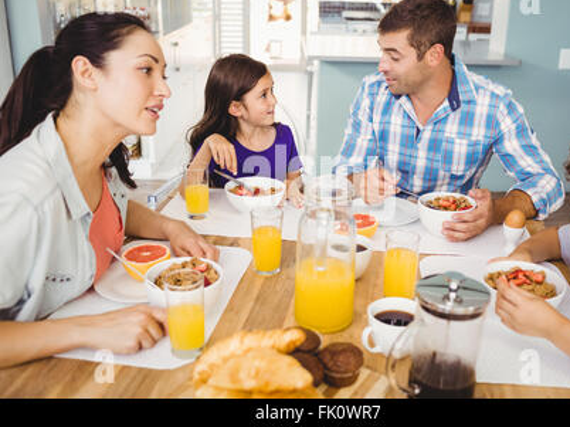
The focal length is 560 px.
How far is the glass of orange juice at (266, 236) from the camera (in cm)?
128.8
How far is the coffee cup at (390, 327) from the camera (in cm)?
99.4
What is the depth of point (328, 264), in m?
1.065
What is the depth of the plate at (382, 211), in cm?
170.0
